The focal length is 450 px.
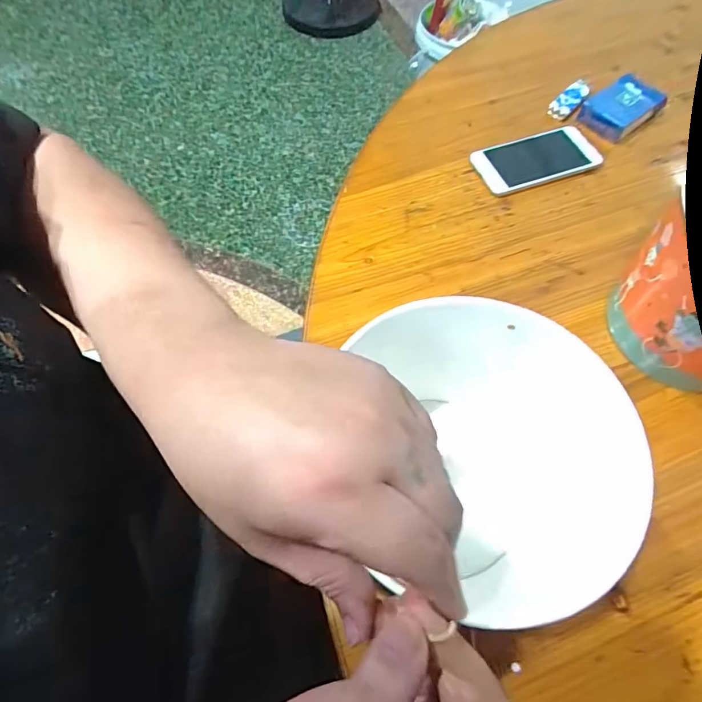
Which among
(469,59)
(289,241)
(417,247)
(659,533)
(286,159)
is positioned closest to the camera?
(659,533)

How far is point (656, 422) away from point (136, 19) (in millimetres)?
2425

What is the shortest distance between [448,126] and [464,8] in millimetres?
1136

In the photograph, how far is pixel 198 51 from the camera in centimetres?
187.5

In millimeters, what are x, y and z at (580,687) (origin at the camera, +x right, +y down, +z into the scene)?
(146, 214, 288)

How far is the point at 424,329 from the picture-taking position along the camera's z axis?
0.253 m

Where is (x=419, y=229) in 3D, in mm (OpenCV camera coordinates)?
(69, -123, 459)

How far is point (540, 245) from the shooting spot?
44.8cm

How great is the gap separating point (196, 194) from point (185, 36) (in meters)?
1.037

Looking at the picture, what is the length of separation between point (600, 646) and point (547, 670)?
4.0cm

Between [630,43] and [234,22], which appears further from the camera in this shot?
[234,22]

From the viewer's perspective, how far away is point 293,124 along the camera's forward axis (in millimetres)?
1647

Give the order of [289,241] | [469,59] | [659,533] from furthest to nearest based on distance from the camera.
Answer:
1. [289,241]
2. [469,59]
3. [659,533]

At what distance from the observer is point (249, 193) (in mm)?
1505

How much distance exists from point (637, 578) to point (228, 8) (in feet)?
8.507

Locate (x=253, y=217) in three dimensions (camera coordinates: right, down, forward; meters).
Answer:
(-0.315, -0.429, 1.457)

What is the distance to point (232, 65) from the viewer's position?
5.992ft

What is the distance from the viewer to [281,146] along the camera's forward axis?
5.208 ft

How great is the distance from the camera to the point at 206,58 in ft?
6.046

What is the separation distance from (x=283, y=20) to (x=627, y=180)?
1941 mm

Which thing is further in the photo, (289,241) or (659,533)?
(289,241)

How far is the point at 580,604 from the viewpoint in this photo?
0.192 metres
